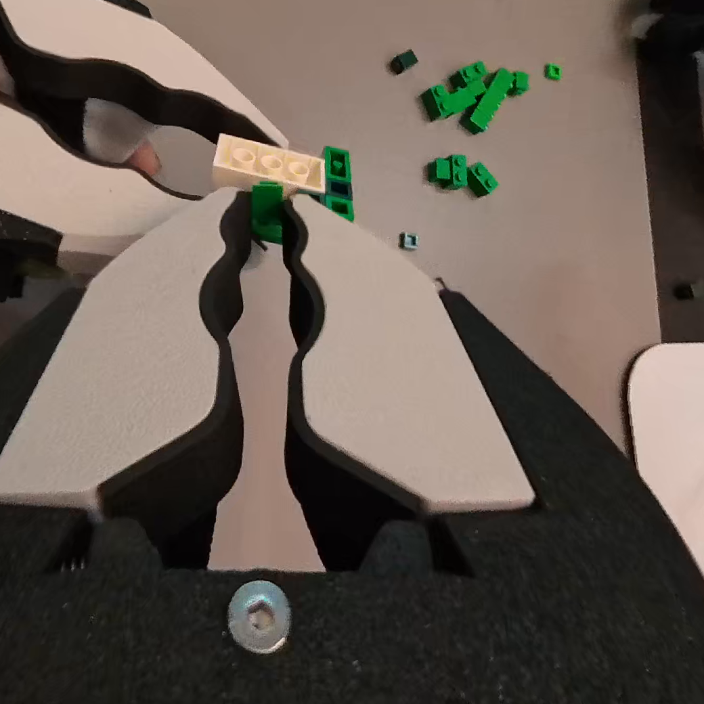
Behind point 58,503, at a greater camera distance, sits point 413,250, by 21.3cm.
The z-distance from the camera to point 684,332 is 34.5cm.
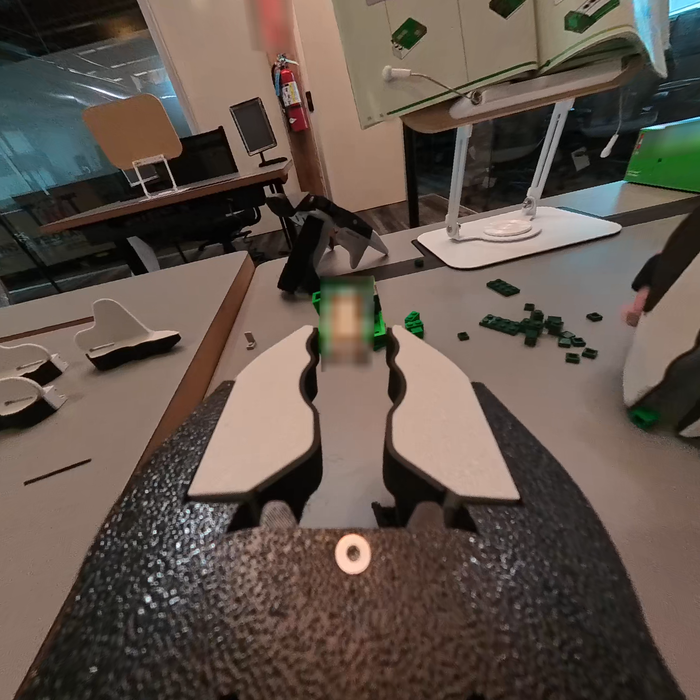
Behind point 537,236, at a greater camera distance, sits point 152,93, by 248.7cm.
The z-distance from the camera to point 100,498 is 16.4cm.
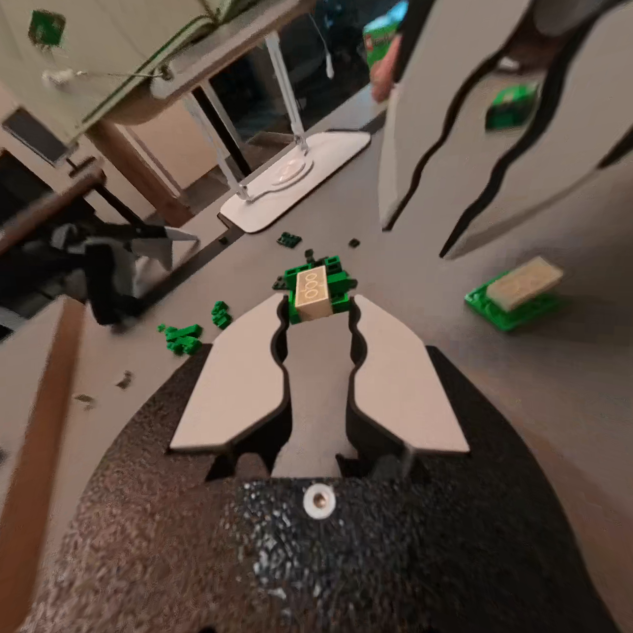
Behind point 441,379, at a greater camera distance, sits point 191,283, by 26.6cm.
The z-distance from the camera to point 449,329 is 16.8cm.
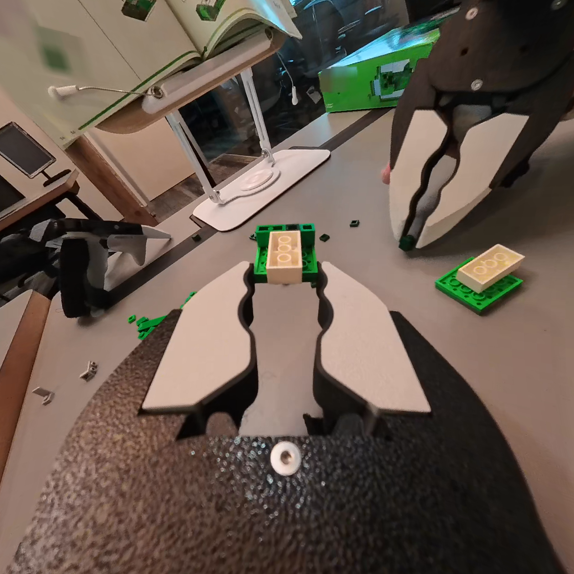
Behind point 457,393, at a greater camera distance, sits point 304,384, by 10.0cm.
The z-distance from the camera to point 270,124 is 285.1cm.
